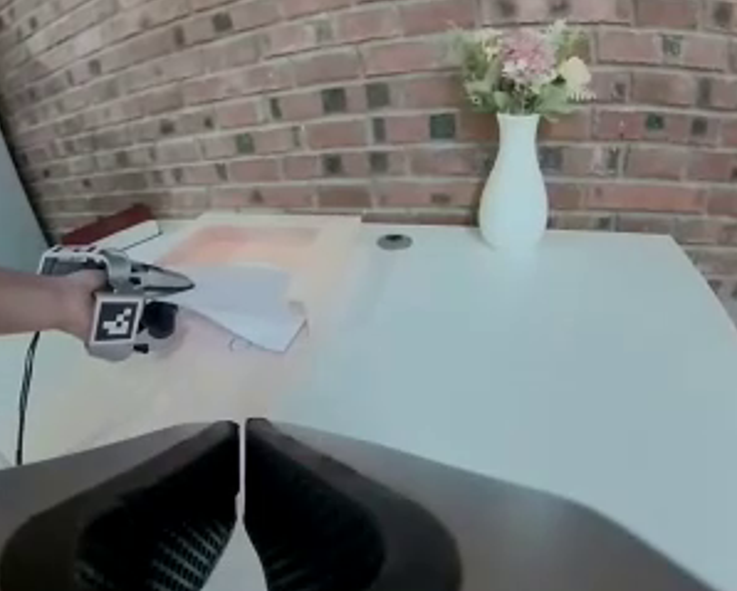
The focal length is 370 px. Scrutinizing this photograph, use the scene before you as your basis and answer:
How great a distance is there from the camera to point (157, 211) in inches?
35.51

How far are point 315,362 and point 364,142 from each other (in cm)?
45.1

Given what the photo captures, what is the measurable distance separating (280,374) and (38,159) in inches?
47.27

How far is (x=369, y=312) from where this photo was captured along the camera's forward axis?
56.2cm

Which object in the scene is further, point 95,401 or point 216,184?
point 216,184

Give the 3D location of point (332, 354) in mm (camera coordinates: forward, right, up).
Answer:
(495, -44, -78)

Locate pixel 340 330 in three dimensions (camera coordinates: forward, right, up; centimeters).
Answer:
(53.3, -3.8, -4.9)

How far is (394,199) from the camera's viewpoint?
0.772 meters

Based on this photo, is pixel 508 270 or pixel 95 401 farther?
pixel 508 270

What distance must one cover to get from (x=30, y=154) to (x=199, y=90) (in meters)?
0.803

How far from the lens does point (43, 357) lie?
0.465 metres

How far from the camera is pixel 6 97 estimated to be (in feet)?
2.417

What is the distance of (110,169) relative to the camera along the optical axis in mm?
846

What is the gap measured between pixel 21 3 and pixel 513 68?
127.8cm

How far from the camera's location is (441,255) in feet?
2.222

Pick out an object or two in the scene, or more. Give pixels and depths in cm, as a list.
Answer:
- vase [510,196]: 62.2 cm

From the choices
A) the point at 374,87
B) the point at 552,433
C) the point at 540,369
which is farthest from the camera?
the point at 374,87

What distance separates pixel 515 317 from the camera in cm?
54.6
